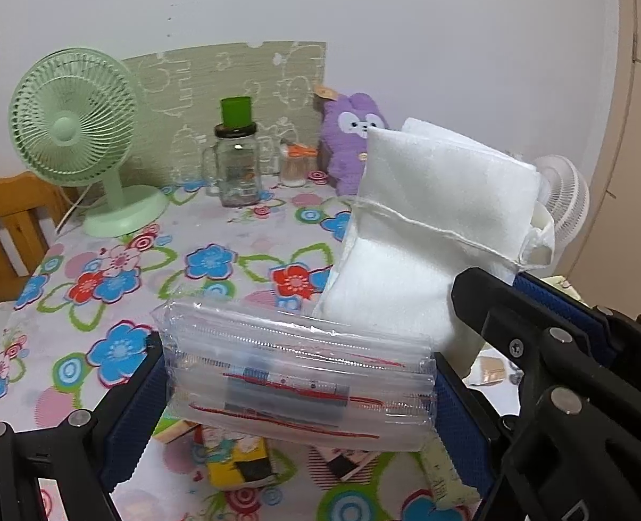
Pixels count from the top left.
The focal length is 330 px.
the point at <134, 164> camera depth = 58.2 centimetres.
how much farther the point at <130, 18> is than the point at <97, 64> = 11.2 centimetres.
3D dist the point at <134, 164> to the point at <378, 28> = 57.8 centimetres.
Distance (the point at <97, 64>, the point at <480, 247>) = 46.0 centimetres.
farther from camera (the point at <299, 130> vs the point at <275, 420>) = The point at <299, 130>.
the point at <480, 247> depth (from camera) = 9.9 centimetres.
